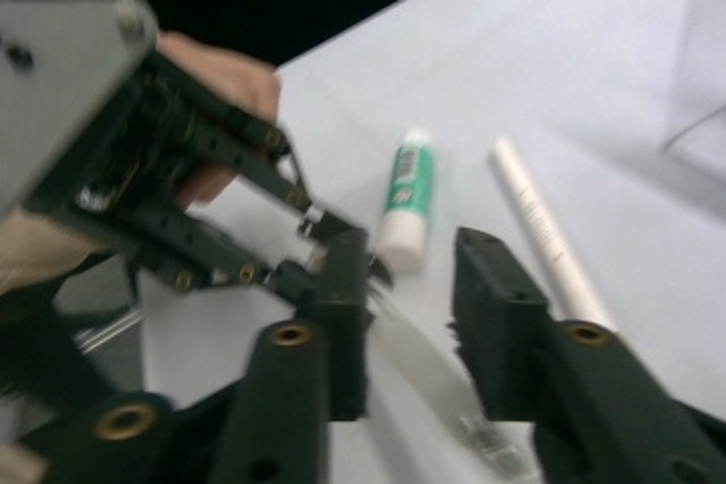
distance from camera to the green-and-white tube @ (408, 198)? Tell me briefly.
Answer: From the viewpoint of this photo, the green-and-white tube @ (408, 198) is 240mm away.
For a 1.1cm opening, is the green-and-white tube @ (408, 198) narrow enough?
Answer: No.
